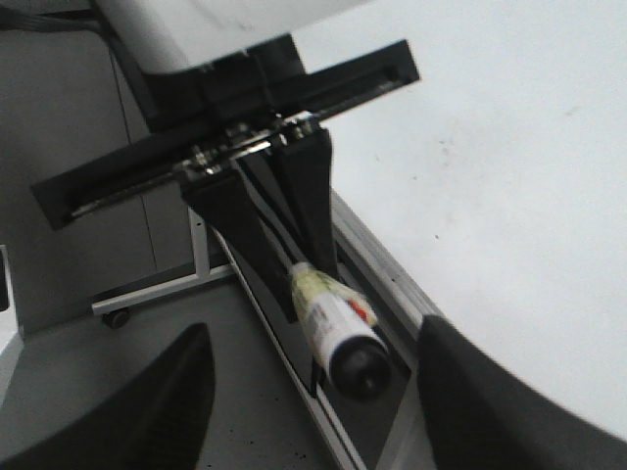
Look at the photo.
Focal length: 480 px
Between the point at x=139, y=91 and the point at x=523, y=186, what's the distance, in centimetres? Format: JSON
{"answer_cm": 24.8}
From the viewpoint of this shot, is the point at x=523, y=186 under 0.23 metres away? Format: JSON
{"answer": false}
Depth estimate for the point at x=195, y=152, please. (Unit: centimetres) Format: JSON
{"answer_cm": 17.8}
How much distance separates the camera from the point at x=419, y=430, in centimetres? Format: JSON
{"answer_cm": 44.1}
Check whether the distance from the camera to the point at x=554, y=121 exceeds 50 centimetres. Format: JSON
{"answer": false}
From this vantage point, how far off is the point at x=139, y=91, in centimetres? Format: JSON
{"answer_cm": 16.9}
